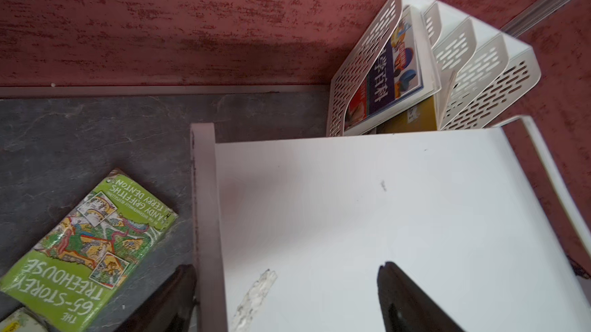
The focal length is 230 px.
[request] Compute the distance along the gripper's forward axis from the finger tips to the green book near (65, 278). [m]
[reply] About 0.154m.
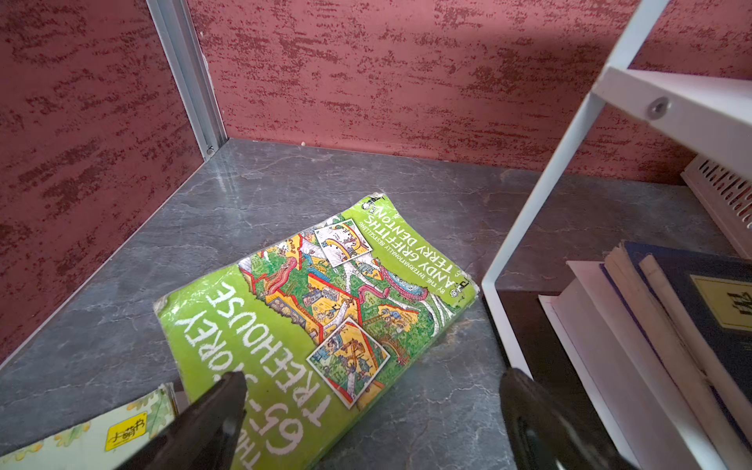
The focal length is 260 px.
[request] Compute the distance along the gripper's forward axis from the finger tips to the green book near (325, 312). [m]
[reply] About 0.081m.
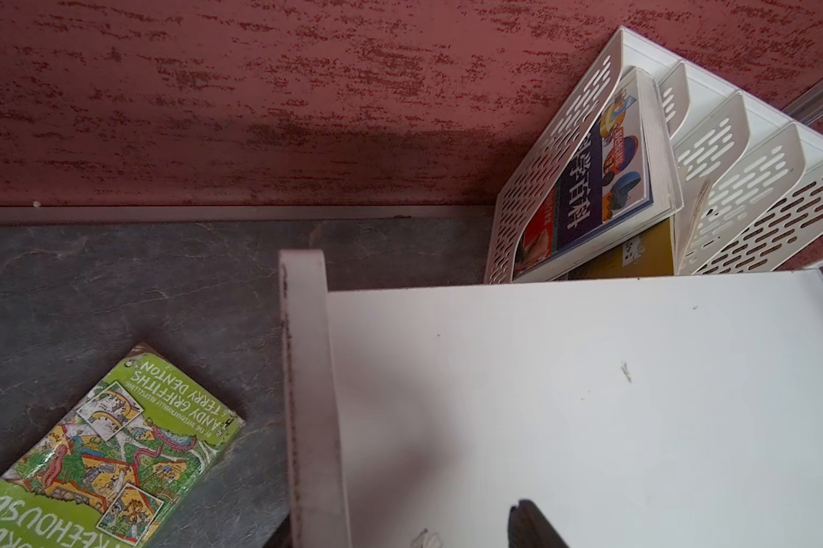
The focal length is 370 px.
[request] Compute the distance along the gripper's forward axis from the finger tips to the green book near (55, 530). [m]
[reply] About 0.141m.
